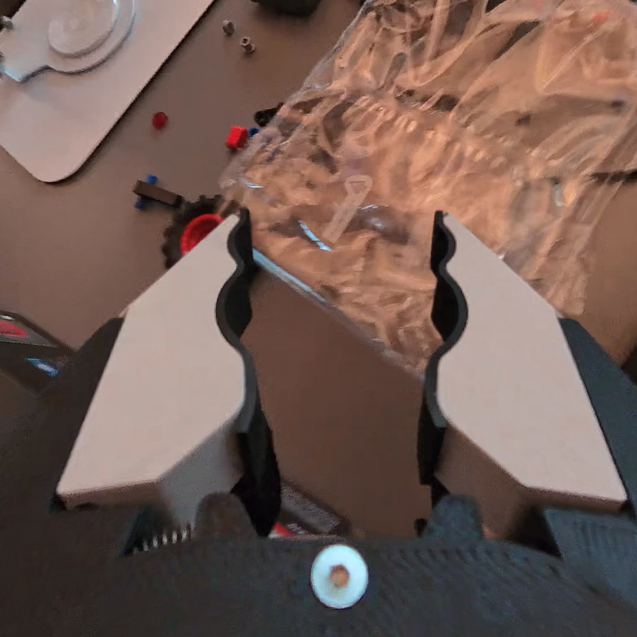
1. Distance of point (361, 303) relative to the plastic bag @ (445, 121)?
about 11.0 centimeters
2. From the camera, how far is the plastic bag @ (445, 121)?
about 23.2 centimeters
3. If I'm looking through this camera, how far away is point (361, 303)?
about 23.8 centimeters
4. Between point (598, 204) and point (453, 293), what's the distance?
about 16.4 centimeters
5. Point (559, 455) is how far from point (360, 98)?
about 23.6 centimeters
6. Between point (559, 455) and point (453, 293), how much farther out is the latter?
about 3.1 centimeters
7. Of the two, point (360, 98) and point (71, 74), which is closest to the camera?
point (360, 98)
